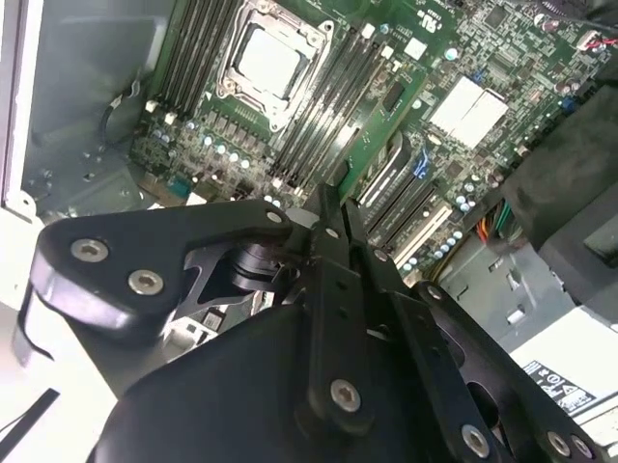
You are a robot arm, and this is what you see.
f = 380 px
* **the surface at (382, 269) depth from viewpoint:** 124mm
* **dist the surface at (213, 425) to the surface at (253, 366):** 14mm
* **the surface at (253, 366) observed depth:** 72mm
* **camera range gap the surface at (441, 275) over the surface at (213, 425):** 314mm
* **the surface at (289, 374) depth value:** 73mm
* **depth of the surface at (117, 138):** 348mm
* **distance between the surface at (289, 374) and the surface at (382, 269):** 60mm
* **depth of the surface at (315, 58):** 309mm
